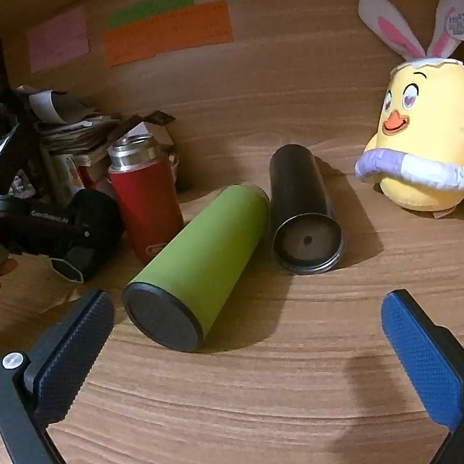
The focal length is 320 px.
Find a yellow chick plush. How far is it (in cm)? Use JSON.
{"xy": [422, 153], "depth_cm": 27.7}
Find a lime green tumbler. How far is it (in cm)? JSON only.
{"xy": [176, 300], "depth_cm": 19.1}
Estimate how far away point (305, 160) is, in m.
0.374
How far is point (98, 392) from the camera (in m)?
0.185
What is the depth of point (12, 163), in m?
0.223
